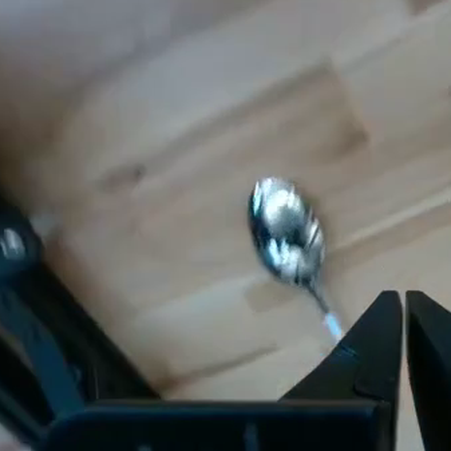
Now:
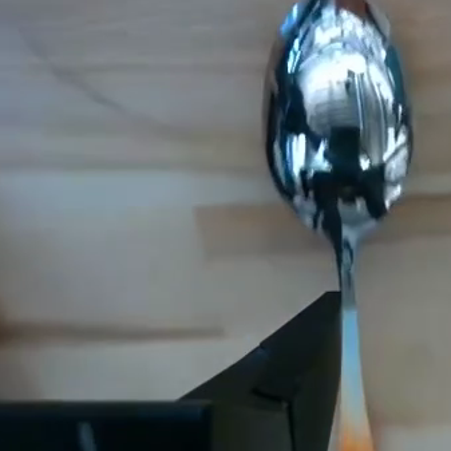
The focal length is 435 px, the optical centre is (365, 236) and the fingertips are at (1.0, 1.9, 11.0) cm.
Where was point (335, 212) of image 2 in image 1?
[303, 272]
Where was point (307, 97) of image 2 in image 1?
[268, 221]
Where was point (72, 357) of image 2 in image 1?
[208, 382]
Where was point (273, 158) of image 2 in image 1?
[263, 256]
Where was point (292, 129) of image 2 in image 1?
[266, 239]
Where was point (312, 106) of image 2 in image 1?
[272, 225]
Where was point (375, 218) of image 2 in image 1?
[318, 269]
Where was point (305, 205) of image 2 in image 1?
[288, 274]
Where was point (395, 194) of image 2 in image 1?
[323, 255]
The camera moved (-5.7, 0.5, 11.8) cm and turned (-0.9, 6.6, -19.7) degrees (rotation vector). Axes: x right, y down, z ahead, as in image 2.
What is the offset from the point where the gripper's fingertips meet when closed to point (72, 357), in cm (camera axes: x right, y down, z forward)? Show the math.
Same point in image 1: (208, 382)
Lens distortion: small
With the camera's turn undone = (208, 382) rotated by (0.9, -6.6, 19.7) degrees = (108, 309)
Shift in y = 309 - 357 = -48 px
Pixels from centre = 309 - 236 = 73 px
Depth = (focal length * move down - pixels from centre * move ahead) / shift = (435 * 0.5 - 73 * 11.8) / (-48) = (217.5 - 861.4) / (-48) = -643.9 / (-48) = 13.4 cm
Right of the camera = (x - centre x) * depth / focal length = (72 - 365) * 13.4 / 435 = -9.0 cm
Down from the camera = (y - centre y) * depth / focal length = (357 - 236) * 13.4 / 435 = 3.7 cm
From the fingertips = (right, down, depth) - fingertips = (-9.0, 3.7, 13.4) - (1.0, 1.9, 11.0) = (-10.0, 1.8, 2.4) cm
Would closing now pinch that exact spot? no
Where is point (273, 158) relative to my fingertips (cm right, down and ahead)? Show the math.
Same point in image 1: (263, 256)
Lens distortion: small
With the camera's turn undone = (263, 256) rotated by (0.9, -6.6, 19.7) degrees = (210, 204)
Shift in x = 210 - 273 = -63 px
Pixels from centre = 210 - 365 = -155 px
Depth = (focal length * move right - pixels from centre * move ahead) / shift = (435 * (-5.7) - (-155) * 11.8) / (-63) = (-2479.5 - (-1829)) / (-63) = -650.5 / (-63) = 10.3 cm
Right of the camera = (x - centre x) * depth / focal length = (273 - 365) * 10.3 / 435 = -2.2 cm
Down from the camera = (y - centre y) * depth / focal length = (158 - 236) * 10.3 / 435 = -1.8 cm
From the fingertips = (right, down, depth) - fingertips = (-2.2, -1.8, 10.3) - (1.0, 1.9, 11.0) = (-3.2, -3.7, -0.7) cm
Would closing now pinch that exact spot? no
